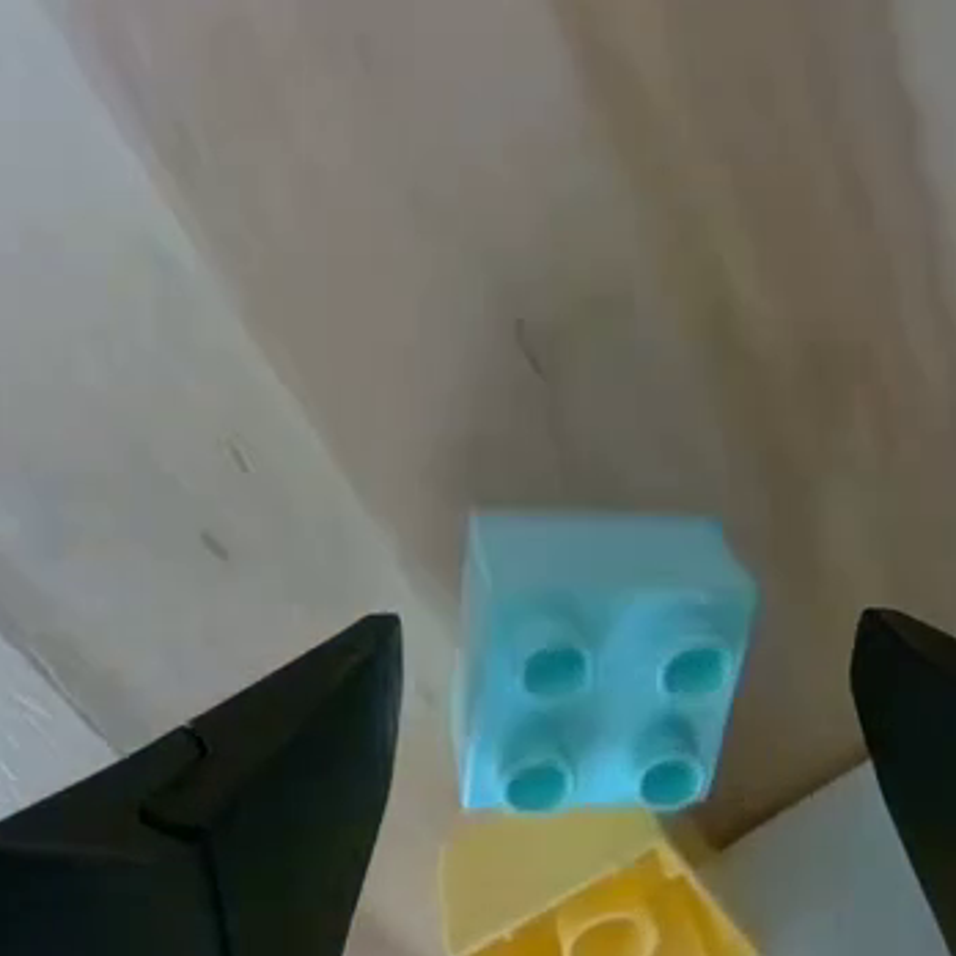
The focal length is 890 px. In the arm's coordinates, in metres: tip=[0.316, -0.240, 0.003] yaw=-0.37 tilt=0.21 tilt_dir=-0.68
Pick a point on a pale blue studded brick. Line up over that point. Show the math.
Pale blue studded brick: pixel (605, 594)
Spot straight below the gripper: (636, 646)
Offset right in the image ~ -0.006 m
Offset up in the image ~ 0.013 m
Image right, in the arm's axes = (cos(yaw), sin(yaw)) = (cos(-0.37), sin(-0.37)) = (0.932, -0.362)
Image up, in the arm's axes = (-sin(yaw), cos(yaw)) = (0.362, 0.932)
Move = offset right * image right + offset up * image up = -0.006 * (0.932, -0.362) + 0.013 * (0.362, 0.932) = (-0.001, 0.014) m
Target = tip + move = (0.316, -0.240) + (-0.001, 0.014) = (0.315, -0.226) m
Length of the move = sqrt((-0.001)**2 + 0.014**2) = 0.014 m
Already lined up (within 0.02 m)? 0.014 < 0.02, so yes
